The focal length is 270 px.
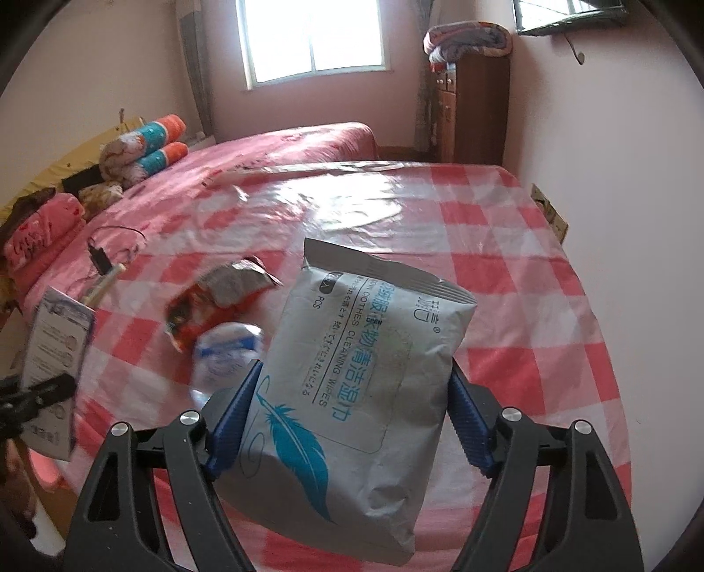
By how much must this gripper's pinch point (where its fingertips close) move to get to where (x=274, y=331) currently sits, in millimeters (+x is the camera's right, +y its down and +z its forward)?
(-65, -5, 80)

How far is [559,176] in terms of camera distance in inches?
27.66

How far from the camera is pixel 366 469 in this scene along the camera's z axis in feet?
0.254

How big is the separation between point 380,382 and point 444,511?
0.096 metres

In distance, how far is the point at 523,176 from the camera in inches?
40.08

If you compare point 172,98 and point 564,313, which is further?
point 172,98

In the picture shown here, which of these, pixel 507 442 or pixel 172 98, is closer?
pixel 507 442

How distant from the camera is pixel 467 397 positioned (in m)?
0.084

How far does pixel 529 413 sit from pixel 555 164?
39.68 inches

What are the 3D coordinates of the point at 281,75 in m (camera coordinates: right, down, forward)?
(-0.743, -2.191, 2.030)

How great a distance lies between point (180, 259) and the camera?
0.299 metres

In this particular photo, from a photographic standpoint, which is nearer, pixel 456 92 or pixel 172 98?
pixel 456 92

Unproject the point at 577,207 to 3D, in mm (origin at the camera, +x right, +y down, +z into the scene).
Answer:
(705, -267, 615)

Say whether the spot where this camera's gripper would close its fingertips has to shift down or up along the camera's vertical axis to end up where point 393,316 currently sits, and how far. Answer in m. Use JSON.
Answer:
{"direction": "up", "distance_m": 0.026}

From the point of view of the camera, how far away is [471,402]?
0.080 metres

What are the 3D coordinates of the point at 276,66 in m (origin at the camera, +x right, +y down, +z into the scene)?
(-0.791, -2.281, 1.953)

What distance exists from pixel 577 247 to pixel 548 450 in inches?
34.60

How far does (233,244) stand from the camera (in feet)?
1.006

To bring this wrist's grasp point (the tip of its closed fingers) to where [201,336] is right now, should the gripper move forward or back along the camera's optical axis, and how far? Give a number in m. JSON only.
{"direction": "forward", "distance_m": 0.056}

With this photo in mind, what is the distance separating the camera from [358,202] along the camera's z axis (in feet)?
1.131

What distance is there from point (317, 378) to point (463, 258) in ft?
0.674

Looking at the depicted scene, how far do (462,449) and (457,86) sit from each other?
1545mm

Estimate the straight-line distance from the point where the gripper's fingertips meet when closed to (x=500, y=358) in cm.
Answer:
11.2

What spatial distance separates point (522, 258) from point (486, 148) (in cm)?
140.7

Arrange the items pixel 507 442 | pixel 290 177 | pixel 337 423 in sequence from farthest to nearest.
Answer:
pixel 290 177 → pixel 337 423 → pixel 507 442

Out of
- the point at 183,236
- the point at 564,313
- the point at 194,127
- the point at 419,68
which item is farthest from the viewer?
the point at 194,127

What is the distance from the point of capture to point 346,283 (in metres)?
0.121
